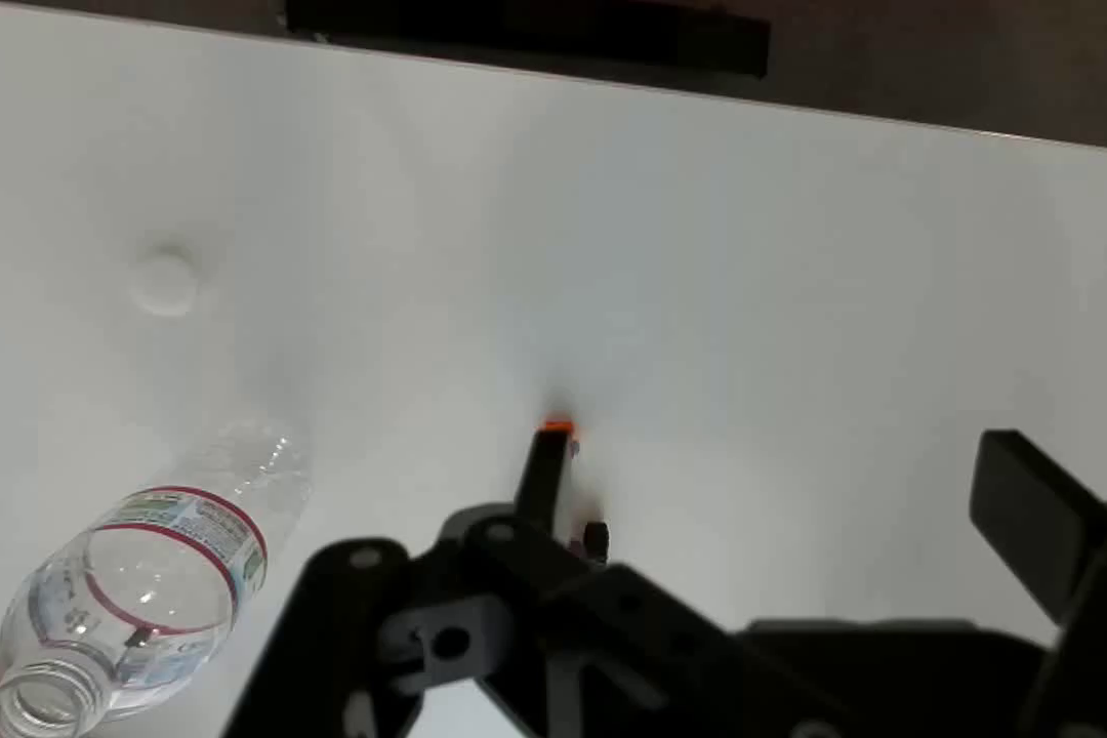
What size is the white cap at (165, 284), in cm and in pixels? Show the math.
Physical size ≈ 3.5 cm
Endpoints: (159, 316), (173, 247)
Size in the image = √((173 − 159)² + (316 − 247)²) = 70 px
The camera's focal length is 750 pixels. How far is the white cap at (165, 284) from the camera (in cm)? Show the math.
Depth = focal length × physical size ÷ size in the image = 750 × 3.5 ÷ 70 = 37.5 cm
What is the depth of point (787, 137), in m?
0.402
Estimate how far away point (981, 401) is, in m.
0.453
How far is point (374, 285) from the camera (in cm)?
38.5
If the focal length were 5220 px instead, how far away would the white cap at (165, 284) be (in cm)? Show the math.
Depth = focal length × physical size ÷ size in the image = 5220 × 3.5 ÷ 70 = 261.0 cm
